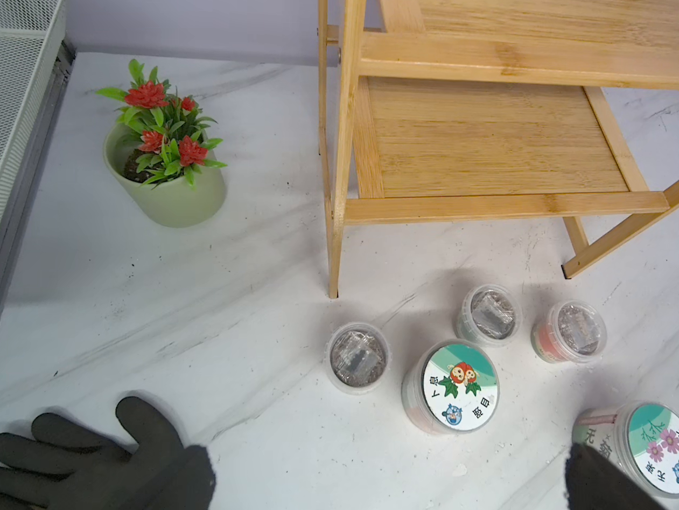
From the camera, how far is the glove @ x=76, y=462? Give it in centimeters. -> 36.9 cm
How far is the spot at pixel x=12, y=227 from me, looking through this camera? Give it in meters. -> 0.487 m
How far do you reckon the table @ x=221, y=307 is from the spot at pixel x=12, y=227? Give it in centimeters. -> 25.7 cm
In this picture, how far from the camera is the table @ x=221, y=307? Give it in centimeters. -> 45.4 cm
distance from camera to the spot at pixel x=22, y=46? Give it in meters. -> 0.424 m
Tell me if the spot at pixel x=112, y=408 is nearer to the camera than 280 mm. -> nope
